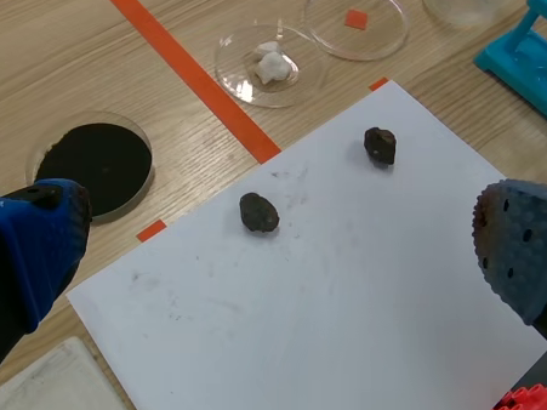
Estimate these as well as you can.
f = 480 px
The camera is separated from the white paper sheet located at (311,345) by 292 millimeters.
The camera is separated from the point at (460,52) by 421 millimeters.
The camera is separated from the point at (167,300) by 296 millimeters.
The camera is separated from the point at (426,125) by 380 millimeters.
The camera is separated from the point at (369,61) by 409 millimeters.
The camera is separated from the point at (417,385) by 286 millimeters.
